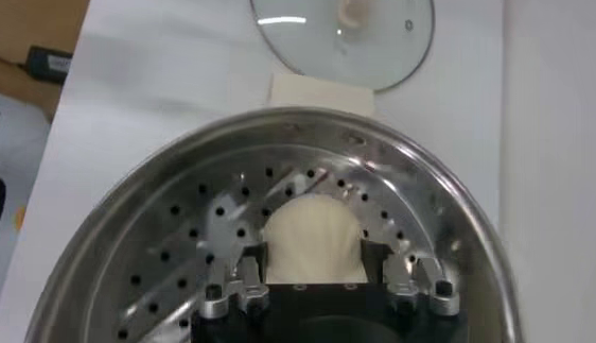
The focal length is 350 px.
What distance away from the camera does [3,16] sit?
103.1 centimetres

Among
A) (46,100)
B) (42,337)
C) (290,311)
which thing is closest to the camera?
(290,311)

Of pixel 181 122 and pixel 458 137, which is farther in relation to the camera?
pixel 458 137

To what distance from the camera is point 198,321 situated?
14.1cm

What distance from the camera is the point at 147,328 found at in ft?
0.791

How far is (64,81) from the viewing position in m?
1.040

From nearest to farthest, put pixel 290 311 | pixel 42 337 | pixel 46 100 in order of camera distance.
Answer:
pixel 290 311, pixel 42 337, pixel 46 100

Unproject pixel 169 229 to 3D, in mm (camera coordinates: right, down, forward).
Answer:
(-94, 43, 255)

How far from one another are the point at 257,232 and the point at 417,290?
14.3cm

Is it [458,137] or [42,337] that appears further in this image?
[458,137]

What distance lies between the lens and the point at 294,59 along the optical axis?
0.470 meters

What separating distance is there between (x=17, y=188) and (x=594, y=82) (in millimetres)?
1076

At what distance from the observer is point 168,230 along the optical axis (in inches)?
10.03

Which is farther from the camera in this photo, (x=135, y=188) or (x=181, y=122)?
(x=181, y=122)

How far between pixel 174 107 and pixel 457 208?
33.4 centimetres

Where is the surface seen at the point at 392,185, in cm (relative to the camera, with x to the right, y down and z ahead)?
(7.8, 1.1, 28.8)

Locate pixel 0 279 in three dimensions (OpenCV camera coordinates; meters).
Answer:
(-0.653, 0.237, 0.764)

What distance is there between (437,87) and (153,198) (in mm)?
438

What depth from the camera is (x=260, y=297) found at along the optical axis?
148 millimetres

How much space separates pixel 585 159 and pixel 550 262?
13.6cm

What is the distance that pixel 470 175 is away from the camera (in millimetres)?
511

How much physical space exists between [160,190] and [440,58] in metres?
0.462

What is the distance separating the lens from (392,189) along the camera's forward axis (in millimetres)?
291
